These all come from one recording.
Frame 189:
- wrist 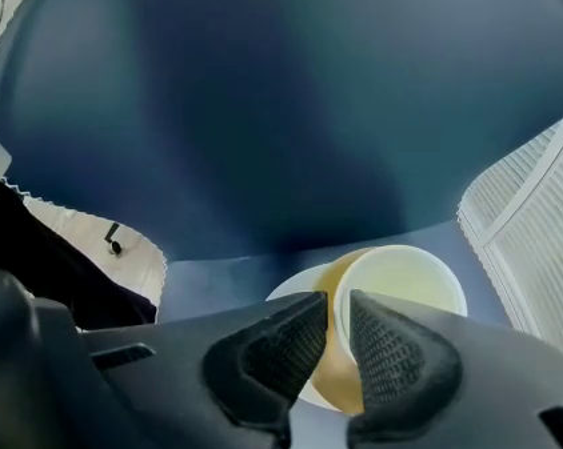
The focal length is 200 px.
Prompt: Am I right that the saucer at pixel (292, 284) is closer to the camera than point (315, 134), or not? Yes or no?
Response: No.

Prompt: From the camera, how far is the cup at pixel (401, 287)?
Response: 5.0 inches.

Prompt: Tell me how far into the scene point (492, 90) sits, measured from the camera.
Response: 2.8 inches.

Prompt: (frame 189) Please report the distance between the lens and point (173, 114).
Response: 4.7 inches.

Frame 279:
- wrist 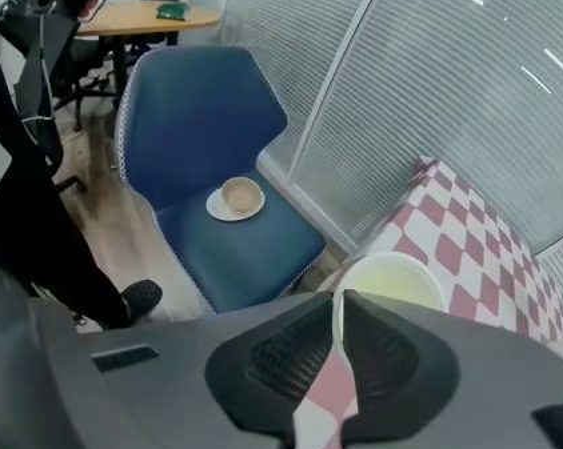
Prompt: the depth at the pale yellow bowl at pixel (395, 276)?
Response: 5.0 inches.

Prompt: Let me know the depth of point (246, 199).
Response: 25.6 inches.

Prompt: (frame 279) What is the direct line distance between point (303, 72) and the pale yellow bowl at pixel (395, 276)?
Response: 40.9 inches.

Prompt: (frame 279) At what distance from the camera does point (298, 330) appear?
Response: 3.5 inches.

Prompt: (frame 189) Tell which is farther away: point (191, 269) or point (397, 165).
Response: Point (191, 269).

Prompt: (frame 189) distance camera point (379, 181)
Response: 6.0 inches.

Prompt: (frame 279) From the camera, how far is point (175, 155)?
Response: 18.9 inches.

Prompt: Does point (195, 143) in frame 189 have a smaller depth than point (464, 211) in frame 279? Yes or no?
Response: Yes.

